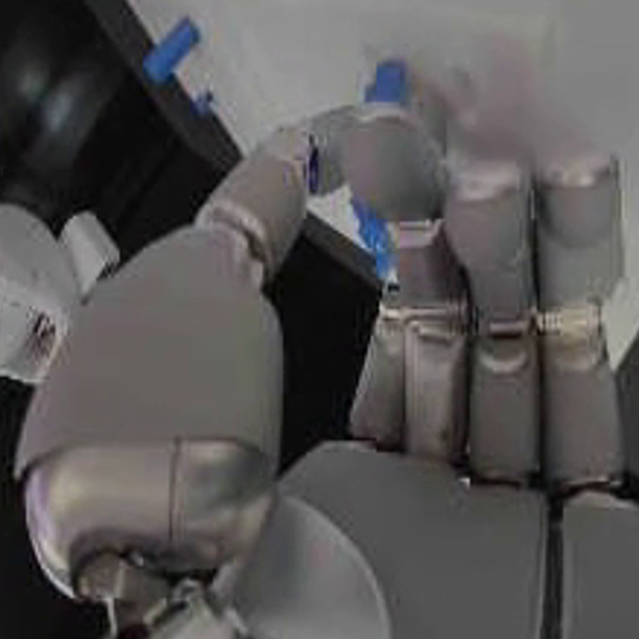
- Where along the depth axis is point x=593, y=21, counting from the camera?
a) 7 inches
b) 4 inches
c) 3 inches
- c
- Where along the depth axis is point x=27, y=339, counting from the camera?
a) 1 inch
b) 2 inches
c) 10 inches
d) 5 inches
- c
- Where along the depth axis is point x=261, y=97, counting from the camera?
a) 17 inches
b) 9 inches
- b
